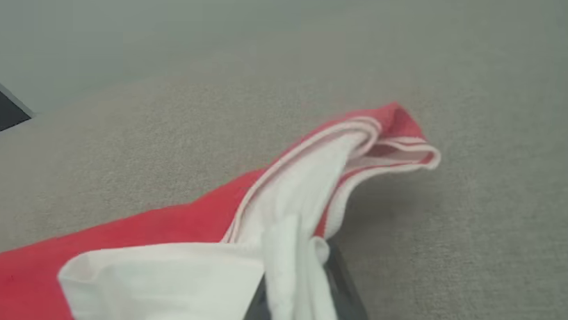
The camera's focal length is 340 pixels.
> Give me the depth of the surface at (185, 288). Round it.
Its depth is about 12 cm.
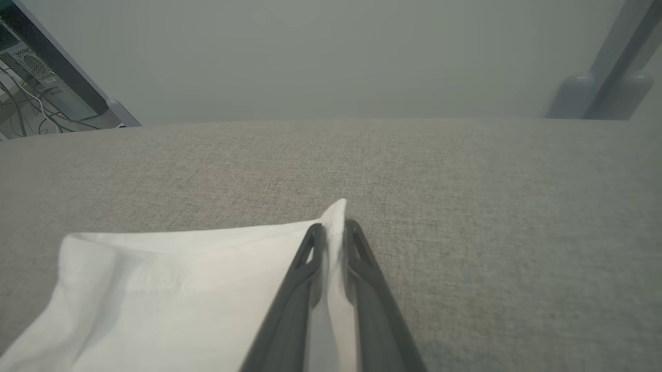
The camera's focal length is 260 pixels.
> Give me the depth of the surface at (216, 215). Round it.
Its depth is about 15 cm.
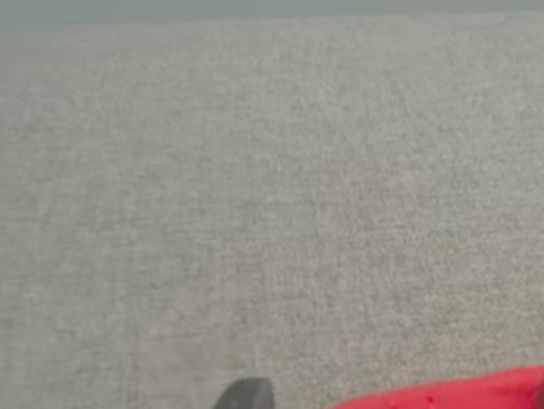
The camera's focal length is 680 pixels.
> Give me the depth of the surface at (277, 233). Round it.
Its depth is about 15 cm.
